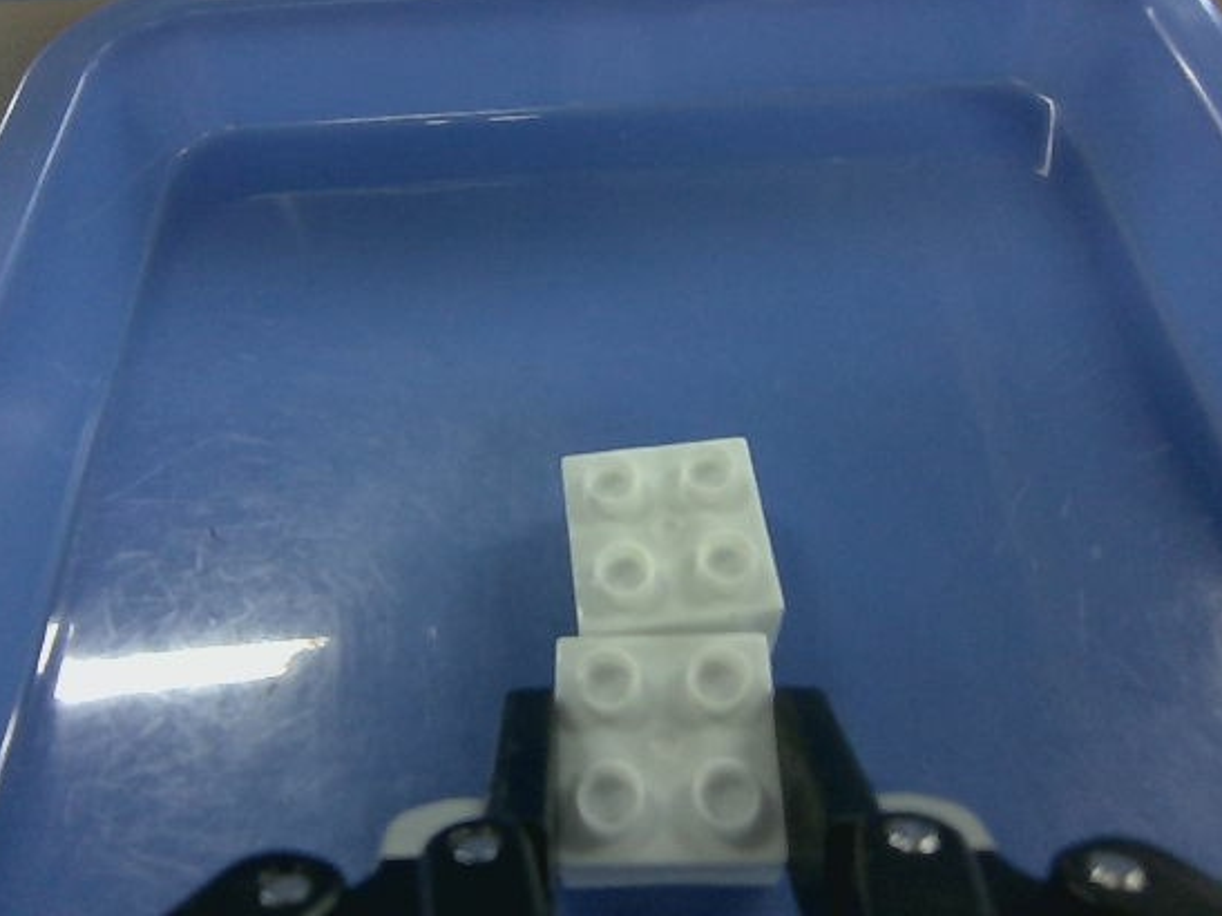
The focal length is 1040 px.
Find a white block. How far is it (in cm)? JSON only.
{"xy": [669, 546], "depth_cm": 16.4}
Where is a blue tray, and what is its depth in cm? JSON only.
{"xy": [923, 213], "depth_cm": 23.4}
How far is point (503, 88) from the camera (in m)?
0.258
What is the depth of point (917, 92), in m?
0.259
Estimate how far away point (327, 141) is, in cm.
25.8
